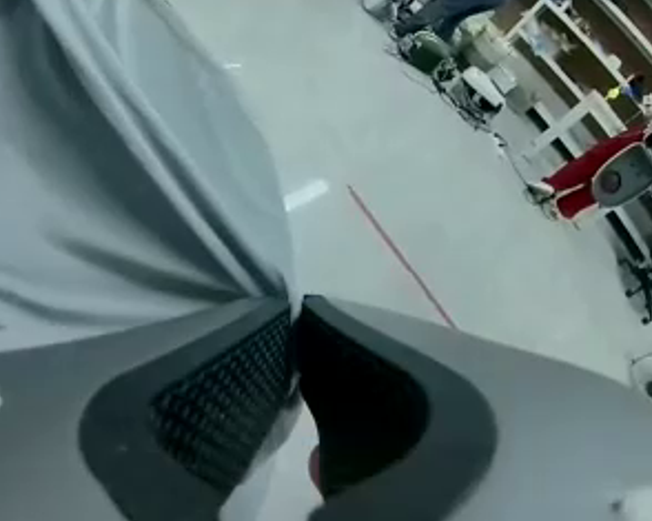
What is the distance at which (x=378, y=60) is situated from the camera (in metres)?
1.93

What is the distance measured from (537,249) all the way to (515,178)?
0.58 m

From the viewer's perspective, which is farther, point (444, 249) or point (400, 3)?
point (400, 3)

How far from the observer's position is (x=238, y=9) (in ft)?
4.66

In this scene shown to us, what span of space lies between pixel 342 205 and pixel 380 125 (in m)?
0.63

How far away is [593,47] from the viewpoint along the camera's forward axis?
91.68 inches

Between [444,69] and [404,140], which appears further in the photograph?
[444,69]

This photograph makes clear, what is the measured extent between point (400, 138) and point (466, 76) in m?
1.08

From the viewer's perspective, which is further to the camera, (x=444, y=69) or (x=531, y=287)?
(x=444, y=69)

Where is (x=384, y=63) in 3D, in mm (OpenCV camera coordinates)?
(422, -1291, 1966)

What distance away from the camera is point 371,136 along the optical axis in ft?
5.14

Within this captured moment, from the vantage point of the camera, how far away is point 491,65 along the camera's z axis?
2506mm

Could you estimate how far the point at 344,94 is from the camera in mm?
1591

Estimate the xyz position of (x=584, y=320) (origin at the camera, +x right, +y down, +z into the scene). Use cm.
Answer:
(164.5, 49.5, 200.3)

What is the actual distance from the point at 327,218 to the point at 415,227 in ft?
1.51

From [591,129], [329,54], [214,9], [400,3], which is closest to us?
[214,9]

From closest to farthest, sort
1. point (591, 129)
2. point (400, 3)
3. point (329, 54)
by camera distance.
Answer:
point (329, 54) → point (400, 3) → point (591, 129)

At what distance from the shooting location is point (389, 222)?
1.41 m

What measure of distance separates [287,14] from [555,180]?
2257mm

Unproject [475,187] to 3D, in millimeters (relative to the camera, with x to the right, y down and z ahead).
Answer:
(892, -390, 1893)

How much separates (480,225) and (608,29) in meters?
2.94

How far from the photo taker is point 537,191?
2266 millimetres

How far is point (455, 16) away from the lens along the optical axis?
2.13 meters
